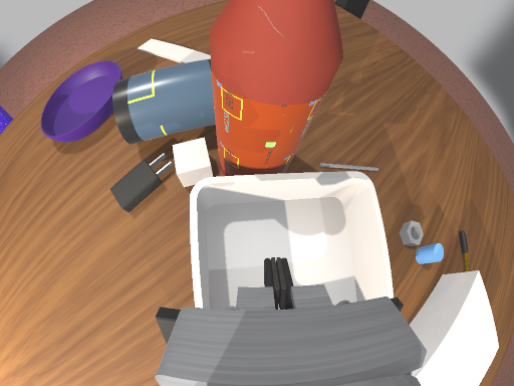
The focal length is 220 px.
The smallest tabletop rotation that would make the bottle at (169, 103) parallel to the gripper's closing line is 15°.
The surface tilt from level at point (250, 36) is 62°.
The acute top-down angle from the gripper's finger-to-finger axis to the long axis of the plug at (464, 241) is 86°.
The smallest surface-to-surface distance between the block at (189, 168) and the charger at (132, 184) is 0.6 cm.
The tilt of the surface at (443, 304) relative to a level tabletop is 90°.
